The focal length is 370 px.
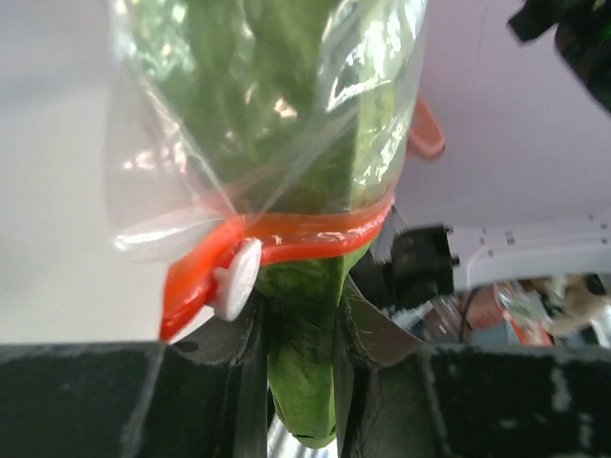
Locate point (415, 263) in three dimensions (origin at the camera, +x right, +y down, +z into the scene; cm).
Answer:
(12.7, 4.0, 43.8)

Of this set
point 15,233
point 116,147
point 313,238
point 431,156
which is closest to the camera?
point 313,238

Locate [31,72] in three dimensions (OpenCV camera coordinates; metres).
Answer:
(-0.221, -0.126, 0.293)

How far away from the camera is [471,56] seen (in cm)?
59.2

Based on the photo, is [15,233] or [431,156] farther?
[431,156]

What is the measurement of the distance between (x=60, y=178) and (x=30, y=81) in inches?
3.33

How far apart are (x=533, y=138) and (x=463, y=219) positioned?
0.631 ft

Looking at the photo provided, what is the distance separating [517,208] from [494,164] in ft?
0.323

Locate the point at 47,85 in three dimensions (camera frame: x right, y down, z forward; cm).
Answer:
(-21.3, -11.8, 29.9)

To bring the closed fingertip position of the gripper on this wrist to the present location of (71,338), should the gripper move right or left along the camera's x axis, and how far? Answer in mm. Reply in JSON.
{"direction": "left", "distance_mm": 156}

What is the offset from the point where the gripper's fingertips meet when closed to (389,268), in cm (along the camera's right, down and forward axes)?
(10.5, 3.1, 32.3)

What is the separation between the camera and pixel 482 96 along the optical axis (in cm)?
61.6

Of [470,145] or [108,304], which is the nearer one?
[108,304]

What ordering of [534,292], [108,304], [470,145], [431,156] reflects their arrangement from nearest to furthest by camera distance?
[108,304]
[431,156]
[470,145]
[534,292]

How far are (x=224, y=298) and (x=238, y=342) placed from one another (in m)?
0.012

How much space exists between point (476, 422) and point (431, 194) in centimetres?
74.7

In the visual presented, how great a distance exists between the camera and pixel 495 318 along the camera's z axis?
77.8cm

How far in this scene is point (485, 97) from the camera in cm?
61.6

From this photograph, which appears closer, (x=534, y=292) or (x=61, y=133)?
(x=61, y=133)

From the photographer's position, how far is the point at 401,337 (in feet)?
0.261

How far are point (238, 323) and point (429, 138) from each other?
55.9cm

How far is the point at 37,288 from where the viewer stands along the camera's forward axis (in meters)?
0.241

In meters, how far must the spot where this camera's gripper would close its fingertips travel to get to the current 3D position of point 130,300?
0.195

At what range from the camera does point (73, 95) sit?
314 millimetres

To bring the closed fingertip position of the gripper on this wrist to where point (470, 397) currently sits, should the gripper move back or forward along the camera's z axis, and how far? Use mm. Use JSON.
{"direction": "back", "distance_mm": 115}

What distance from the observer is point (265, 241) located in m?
0.096

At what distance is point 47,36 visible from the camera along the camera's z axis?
31.7 cm
